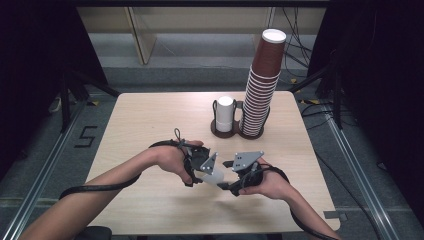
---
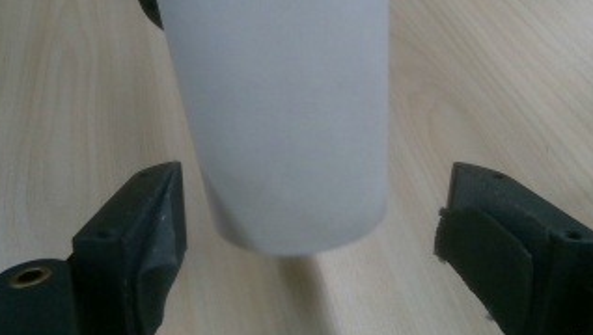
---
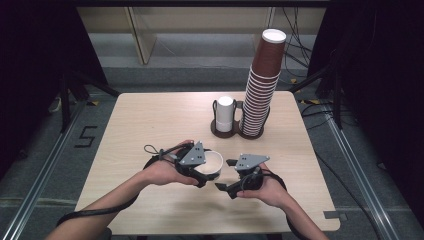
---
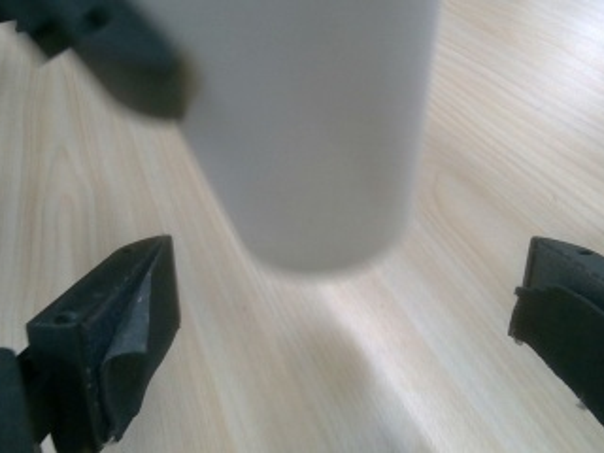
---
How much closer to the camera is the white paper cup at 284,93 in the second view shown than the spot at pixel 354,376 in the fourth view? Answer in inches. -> 2.4
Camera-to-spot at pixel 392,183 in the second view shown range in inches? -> 7.7
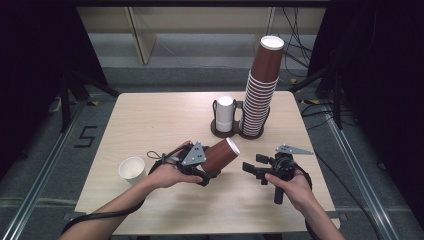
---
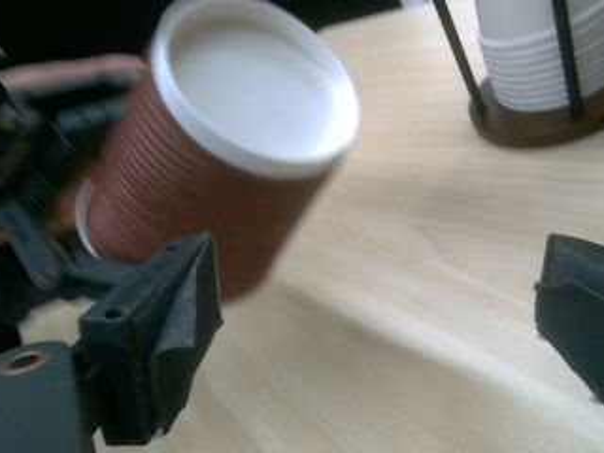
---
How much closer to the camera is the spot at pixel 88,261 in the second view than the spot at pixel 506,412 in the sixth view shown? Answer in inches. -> 3.5
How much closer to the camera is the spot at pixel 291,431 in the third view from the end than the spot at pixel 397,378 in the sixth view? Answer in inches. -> 1.9
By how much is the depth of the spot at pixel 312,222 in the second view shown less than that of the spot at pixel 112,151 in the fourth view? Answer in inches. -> 5.8
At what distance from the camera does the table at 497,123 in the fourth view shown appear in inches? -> 10.2
